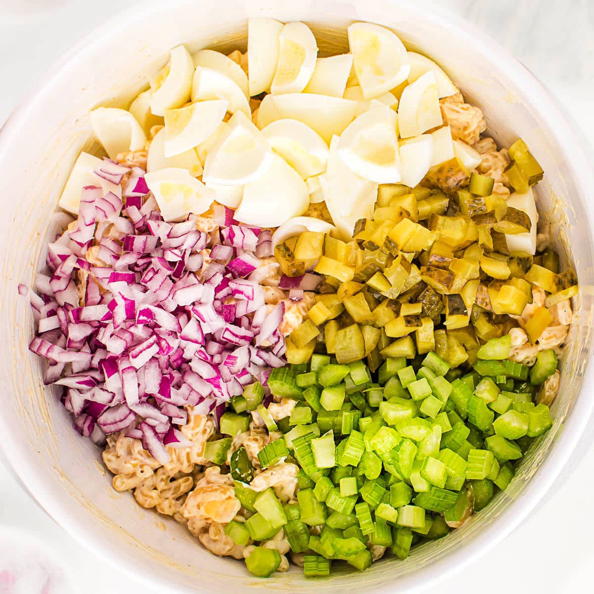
Say the depth of the egg white wedge located at [347, 194]. Answer in metres. Answer: 0.37
What's the distance to the diced dill pickle located at [448, 175] from the camera position, in metres? Answer: 0.36
Can you tell how far pixel [117, 433] is from the camera, in metres? Answer: 0.37
How far is pixel [76, 278] from where the picture was taken, in metres? Answer: 0.38
How far away does pixel [328, 490] sit from the point where this was shot, in metres? Answer: 0.35
Give me the depth of pixel [585, 336]. Answer in metres. Answer: 0.34
